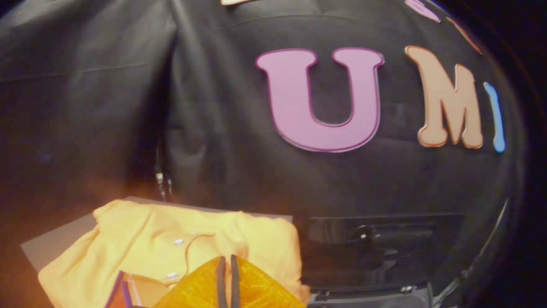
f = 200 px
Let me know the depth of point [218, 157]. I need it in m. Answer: 0.551
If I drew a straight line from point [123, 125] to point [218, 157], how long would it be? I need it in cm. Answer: 27.6
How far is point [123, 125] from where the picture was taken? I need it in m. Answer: 0.367
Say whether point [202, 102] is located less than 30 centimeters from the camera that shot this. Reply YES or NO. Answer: NO
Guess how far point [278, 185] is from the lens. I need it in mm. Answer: 541
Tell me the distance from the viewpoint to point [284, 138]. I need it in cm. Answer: 50.8
